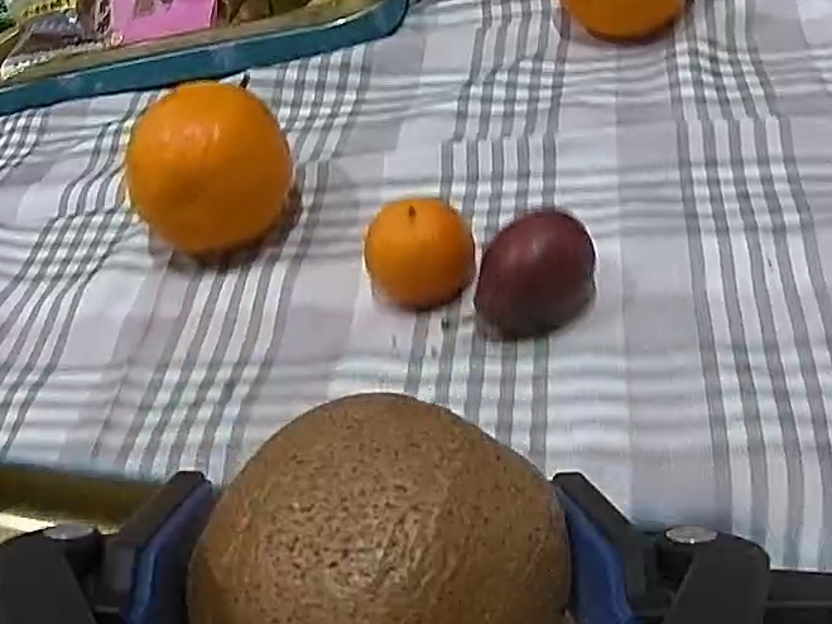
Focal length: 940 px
width of the big orange @ (210, 154) (millimetres)? Digits only. 66
I want to know how far the dark purple fruit @ (533, 284) is from the camera. (Unit: millimetres) Digits only. 305
Teleop here, how wide is the dark purple fruit @ (533, 284) so I can set the jaws (millimetres)? Digits only. 38
Out of the big orange @ (210, 154) and the kiwi @ (378, 588), which is closer in? kiwi
